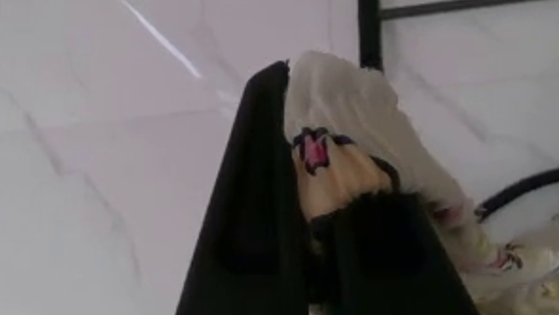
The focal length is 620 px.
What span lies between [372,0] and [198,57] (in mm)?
362

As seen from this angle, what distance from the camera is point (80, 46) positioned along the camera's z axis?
132.5 cm

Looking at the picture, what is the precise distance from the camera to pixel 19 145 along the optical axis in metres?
1.304

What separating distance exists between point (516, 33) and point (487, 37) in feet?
0.149

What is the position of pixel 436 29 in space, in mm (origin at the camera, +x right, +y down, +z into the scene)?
(280, -229, 1089)

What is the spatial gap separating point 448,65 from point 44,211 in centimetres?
83.1

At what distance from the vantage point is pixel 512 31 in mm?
1047

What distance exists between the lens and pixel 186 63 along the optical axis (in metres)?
1.228

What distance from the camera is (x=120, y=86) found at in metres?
1.264

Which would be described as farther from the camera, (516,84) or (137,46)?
(137,46)

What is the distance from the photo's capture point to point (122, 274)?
1149mm

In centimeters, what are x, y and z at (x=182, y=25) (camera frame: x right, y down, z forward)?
(-20.0, -27.6, 125.8)

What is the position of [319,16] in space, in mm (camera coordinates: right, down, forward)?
(78, -272, 1165)

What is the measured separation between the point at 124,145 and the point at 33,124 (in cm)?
24.3

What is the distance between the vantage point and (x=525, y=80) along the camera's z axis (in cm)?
102.0

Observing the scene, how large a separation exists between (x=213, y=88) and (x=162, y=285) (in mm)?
381

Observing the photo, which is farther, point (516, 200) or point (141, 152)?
point (141, 152)

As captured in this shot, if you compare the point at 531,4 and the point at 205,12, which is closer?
the point at 531,4

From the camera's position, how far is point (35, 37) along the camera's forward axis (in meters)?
1.374

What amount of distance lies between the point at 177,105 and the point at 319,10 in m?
0.334

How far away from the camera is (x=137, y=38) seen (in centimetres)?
128.5
